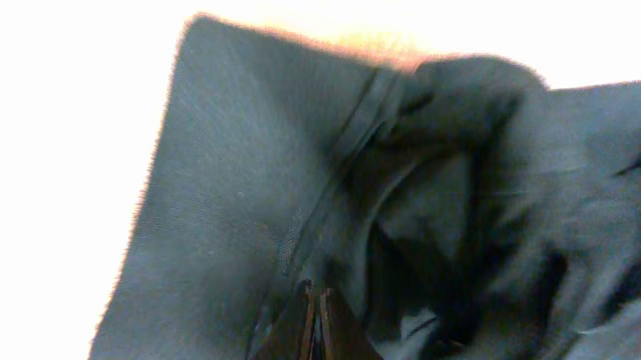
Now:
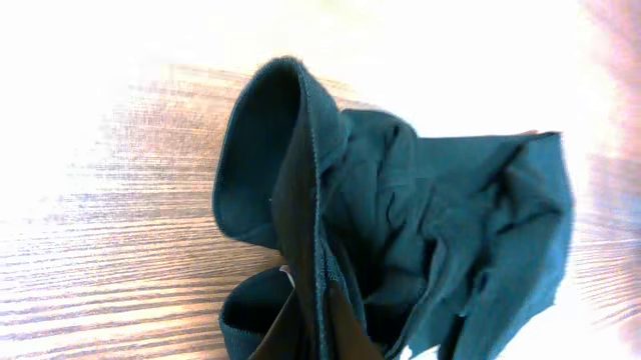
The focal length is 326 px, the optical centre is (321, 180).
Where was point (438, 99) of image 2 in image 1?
[592, 22]
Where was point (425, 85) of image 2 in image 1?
[575, 0]
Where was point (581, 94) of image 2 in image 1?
out of view
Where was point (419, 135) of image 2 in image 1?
[552, 83]
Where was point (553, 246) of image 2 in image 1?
out of view
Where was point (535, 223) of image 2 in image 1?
out of view
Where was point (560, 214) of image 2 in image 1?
out of view
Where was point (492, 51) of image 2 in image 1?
out of view
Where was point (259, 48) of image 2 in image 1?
out of view
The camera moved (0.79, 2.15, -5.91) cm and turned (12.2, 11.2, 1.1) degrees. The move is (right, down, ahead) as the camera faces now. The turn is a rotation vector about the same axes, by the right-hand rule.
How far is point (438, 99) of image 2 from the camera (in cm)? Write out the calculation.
Match in image 1: (592, 22)
Lens distortion: small
Without the rotation = (592, 22) rotated by (-12.2, -11.2, -1.1) degrees = (483, 110)
Disparity in x = 483 - 438 = 45 px
Pixels from centre = 483 - 321 = 162 px
Depth = (focal length · move right - pixels from centre · move ahead) / disparity = (326 · 0.79 - 162 · (-5.91)) / 45 = (257.54 - (-957.42)) / 45 = 1214.96 / 45 = 27.0 cm
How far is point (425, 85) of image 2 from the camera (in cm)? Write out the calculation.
Match in image 1: (575, 0)
Lens distortion: small
Without the rotation = (575, 0) rotated by (-12.2, -11.2, -1.1) degrees = (468, 93)
Disparity in x = 468 - 425 = 43 px
Pixels from centre = 468 - 321 = 147 px
Depth = (focal length · move right - pixels from centre · move ahead) / disparity = (326 · 0.79 - 147 · (-5.91)) / 43 = (257.54 - (-868.77)) / 43 = 1126.31 / 43 = 26.2 cm
